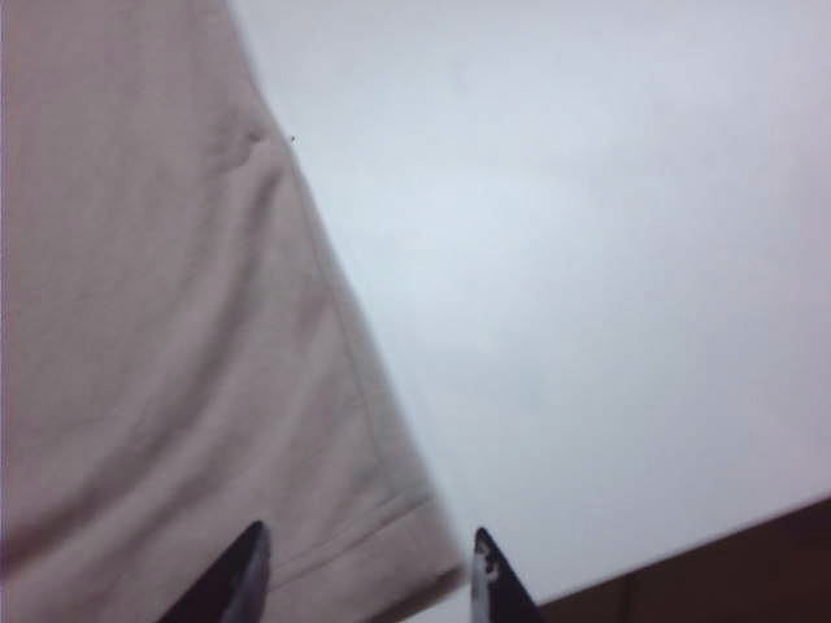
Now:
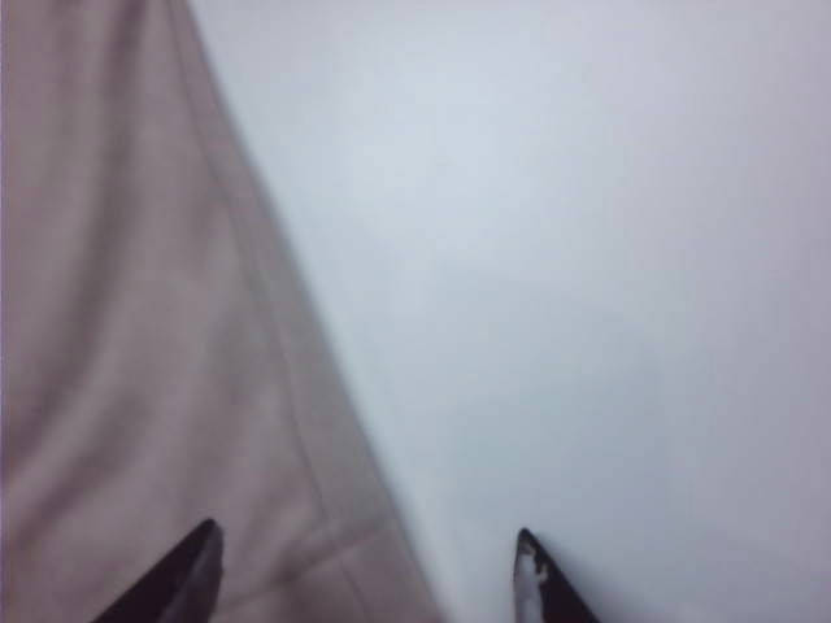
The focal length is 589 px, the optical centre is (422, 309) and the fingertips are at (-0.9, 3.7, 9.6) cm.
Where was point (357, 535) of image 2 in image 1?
[415, 504]
